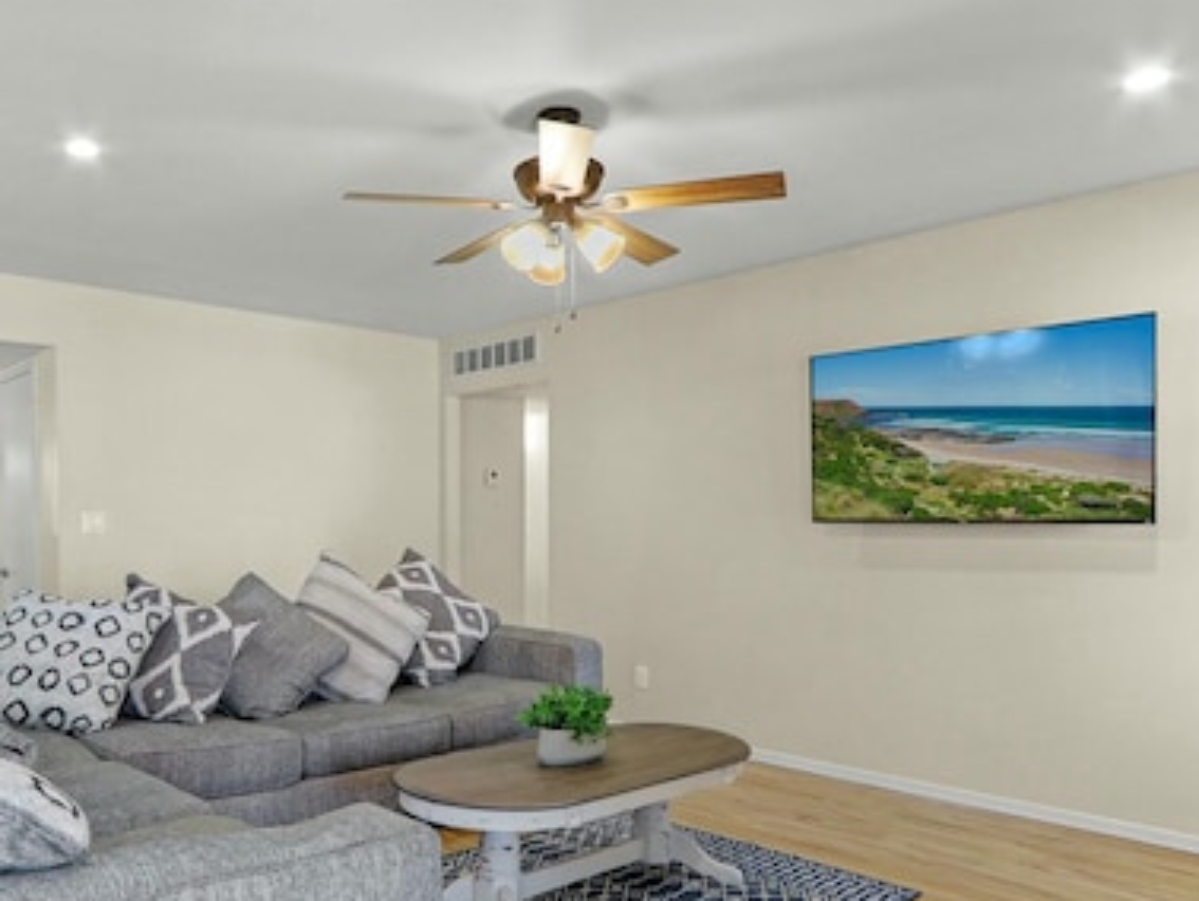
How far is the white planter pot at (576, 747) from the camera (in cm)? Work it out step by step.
Edges: (536, 748), (607, 748)
Physical size ≈ 20.9 cm
Size in the image = 607 - 536 = 71 px
Focal length ≈ 990 px
Distance = focal length · physical size / size in the image = 990 · 20.9 / 71 = 291.4 cm
